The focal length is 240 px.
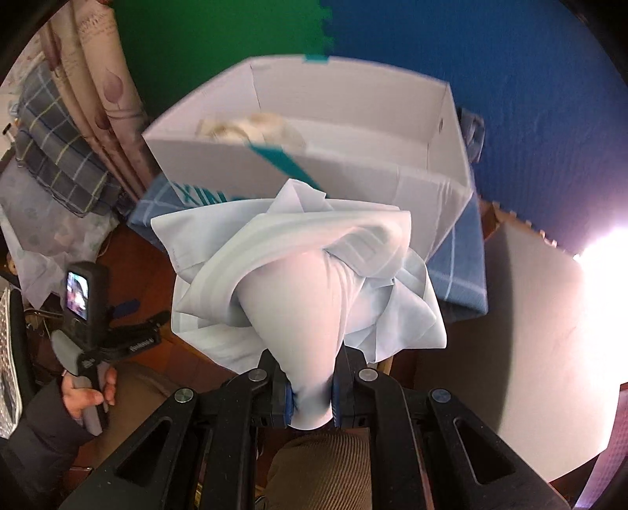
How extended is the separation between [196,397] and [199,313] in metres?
0.044

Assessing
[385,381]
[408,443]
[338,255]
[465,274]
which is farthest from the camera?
[465,274]

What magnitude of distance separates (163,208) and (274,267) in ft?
0.950

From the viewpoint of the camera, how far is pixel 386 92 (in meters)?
0.264

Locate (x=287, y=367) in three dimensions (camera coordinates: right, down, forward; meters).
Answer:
(-0.009, 0.038, 0.085)

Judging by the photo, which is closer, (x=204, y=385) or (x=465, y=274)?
(x=465, y=274)

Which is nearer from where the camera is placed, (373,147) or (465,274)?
(465,274)

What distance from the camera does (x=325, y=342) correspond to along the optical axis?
89 mm

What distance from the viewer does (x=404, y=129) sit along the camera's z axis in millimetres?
305

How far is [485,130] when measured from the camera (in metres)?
0.380

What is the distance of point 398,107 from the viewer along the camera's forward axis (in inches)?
10.89

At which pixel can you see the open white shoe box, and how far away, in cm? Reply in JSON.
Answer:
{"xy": [353, 118], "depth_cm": 32.1}

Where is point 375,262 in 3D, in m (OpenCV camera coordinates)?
(0.029, -0.002, 0.105)

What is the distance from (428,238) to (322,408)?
0.171 metres

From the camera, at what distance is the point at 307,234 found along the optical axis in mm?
90

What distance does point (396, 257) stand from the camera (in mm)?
106

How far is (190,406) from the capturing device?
0.060 metres

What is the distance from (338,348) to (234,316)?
0.047m
